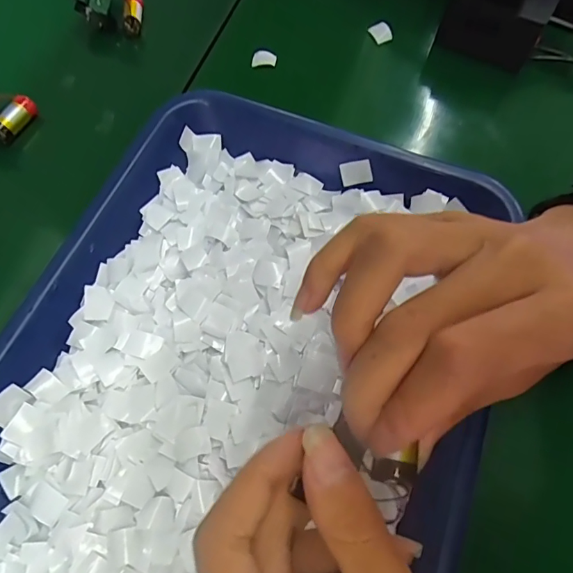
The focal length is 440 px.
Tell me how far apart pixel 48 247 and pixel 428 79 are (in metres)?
0.376

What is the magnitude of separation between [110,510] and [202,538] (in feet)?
0.365

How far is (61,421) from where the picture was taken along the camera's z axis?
0.765 ft

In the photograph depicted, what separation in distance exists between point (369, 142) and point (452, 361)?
8.07 inches

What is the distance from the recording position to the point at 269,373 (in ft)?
0.824

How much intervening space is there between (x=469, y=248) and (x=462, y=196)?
6.03 inches

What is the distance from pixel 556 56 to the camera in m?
0.368

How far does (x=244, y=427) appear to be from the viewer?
9.31 inches

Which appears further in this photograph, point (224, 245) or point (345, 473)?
point (224, 245)

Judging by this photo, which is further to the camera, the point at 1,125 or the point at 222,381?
the point at 1,125

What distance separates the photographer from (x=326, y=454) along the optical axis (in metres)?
0.142

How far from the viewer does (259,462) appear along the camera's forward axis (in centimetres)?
14.7

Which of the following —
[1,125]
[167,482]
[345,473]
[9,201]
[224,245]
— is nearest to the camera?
[345,473]

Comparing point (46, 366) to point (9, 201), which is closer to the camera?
point (46, 366)

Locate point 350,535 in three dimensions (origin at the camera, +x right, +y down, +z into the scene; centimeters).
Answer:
(1.9, 7.3, 13.0)

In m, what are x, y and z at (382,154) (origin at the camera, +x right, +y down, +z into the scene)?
(0.063, -0.087, 0.293)

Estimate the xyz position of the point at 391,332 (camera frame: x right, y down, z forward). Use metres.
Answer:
(0.033, 0.014, 0.139)

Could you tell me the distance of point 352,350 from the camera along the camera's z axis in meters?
0.152

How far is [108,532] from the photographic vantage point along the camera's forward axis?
0.698ft

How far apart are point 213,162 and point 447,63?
0.779ft

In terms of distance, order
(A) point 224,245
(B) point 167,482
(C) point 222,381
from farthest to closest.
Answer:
(A) point 224,245, (C) point 222,381, (B) point 167,482

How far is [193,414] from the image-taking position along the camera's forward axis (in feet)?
0.787

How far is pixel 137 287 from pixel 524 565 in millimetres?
283
